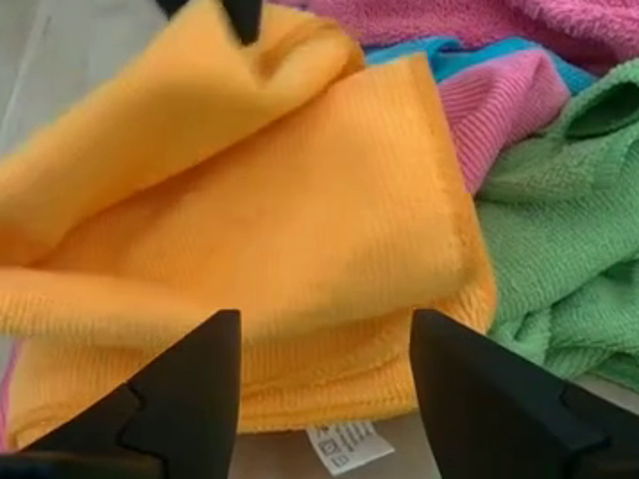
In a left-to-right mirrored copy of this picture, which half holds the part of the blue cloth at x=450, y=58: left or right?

left

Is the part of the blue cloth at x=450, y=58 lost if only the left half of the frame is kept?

yes

